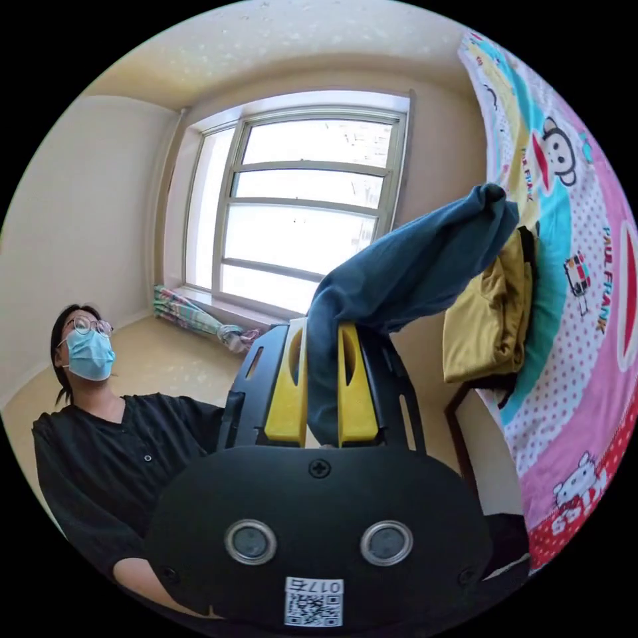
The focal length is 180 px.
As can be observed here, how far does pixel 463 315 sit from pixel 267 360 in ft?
1.23

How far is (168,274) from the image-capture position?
4.379ft

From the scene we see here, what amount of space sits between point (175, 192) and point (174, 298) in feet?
3.04

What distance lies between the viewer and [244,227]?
1115mm

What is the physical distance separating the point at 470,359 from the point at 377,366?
30.3cm

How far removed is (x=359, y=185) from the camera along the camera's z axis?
33.81 inches

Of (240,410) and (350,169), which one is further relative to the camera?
(350,169)

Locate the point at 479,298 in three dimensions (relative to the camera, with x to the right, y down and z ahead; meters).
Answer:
(0.287, -0.041, 0.256)

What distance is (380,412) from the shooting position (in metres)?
0.06

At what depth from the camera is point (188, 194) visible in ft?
3.77

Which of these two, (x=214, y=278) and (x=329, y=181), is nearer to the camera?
(x=329, y=181)

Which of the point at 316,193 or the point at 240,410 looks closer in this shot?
the point at 240,410

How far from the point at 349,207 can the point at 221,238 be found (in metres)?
0.92

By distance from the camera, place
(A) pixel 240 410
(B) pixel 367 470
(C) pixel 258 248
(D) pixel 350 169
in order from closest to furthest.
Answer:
(B) pixel 367 470 < (A) pixel 240 410 < (D) pixel 350 169 < (C) pixel 258 248

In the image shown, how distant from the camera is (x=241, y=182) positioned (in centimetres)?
100.4

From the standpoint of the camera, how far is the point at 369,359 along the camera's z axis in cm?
8.5

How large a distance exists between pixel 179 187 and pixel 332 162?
1308mm

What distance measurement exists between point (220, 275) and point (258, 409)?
1.46m

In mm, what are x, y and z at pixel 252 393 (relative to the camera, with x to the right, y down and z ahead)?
(-28, 30, 71)

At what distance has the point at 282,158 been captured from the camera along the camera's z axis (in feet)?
2.93

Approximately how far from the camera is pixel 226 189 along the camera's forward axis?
102.0 centimetres

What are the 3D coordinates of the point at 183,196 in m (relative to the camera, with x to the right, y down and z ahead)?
(-1.183, -1.091, 1.124)

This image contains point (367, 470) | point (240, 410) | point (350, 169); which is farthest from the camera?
point (350, 169)
